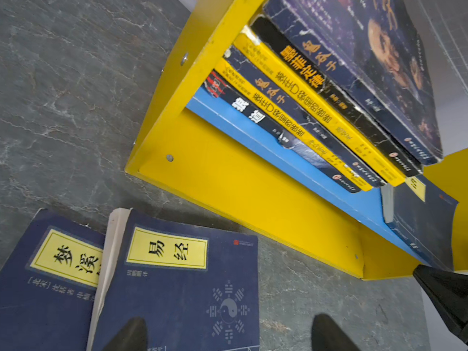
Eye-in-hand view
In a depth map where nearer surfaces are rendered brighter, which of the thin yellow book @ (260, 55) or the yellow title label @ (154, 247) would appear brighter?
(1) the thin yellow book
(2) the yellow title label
(1) the thin yellow book

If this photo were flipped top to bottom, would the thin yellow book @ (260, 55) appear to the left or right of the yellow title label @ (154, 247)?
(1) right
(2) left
(1) right

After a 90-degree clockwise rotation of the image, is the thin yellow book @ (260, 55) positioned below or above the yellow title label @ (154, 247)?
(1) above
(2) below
(2) below

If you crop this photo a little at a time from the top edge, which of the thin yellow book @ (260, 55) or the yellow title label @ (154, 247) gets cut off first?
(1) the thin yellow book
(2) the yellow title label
(1) the thin yellow book

